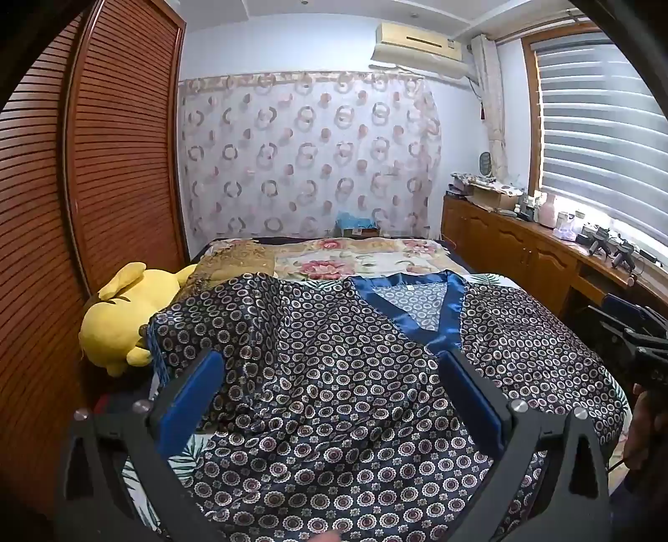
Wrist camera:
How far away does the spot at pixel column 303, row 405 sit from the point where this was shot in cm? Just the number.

24

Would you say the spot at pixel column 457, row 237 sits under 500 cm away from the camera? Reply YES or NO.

YES.

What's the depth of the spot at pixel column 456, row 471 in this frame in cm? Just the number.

16

